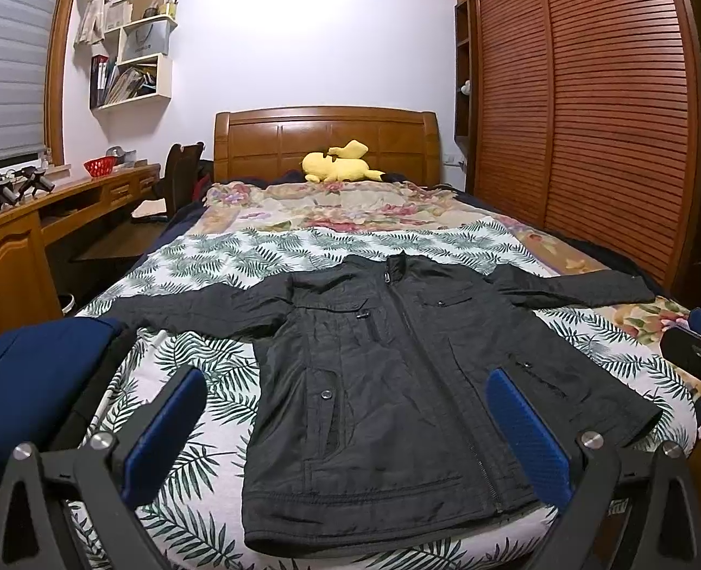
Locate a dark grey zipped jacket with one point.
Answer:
(395, 379)

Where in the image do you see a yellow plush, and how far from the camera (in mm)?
(340, 167), 1809 mm

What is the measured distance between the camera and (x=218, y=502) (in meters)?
0.247

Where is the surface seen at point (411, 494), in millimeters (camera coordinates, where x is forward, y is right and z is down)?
(267, 57, 197)

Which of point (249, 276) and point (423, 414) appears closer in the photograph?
point (423, 414)

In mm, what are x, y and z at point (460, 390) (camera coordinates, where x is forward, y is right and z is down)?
(406, 143, 139)

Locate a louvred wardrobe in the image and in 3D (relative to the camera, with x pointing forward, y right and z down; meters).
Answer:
(595, 129), at (0.829, 0.852, -0.528)

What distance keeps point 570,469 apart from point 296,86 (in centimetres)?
224.5

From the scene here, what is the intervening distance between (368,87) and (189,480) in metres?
2.229

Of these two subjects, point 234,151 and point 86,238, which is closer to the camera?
point 86,238

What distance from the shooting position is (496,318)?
583 mm

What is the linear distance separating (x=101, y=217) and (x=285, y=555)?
1.702 meters

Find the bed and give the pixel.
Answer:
(221, 373)

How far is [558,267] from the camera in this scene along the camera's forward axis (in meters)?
0.789

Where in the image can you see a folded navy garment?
(9,389)

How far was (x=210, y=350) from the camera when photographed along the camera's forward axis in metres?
0.504

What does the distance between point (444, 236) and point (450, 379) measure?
74.3 cm

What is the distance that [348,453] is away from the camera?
30.6cm

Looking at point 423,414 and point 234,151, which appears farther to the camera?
point 234,151

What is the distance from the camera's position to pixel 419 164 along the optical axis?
80.28 inches

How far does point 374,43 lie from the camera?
177.9 centimetres

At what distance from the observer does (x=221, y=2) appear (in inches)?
58.76
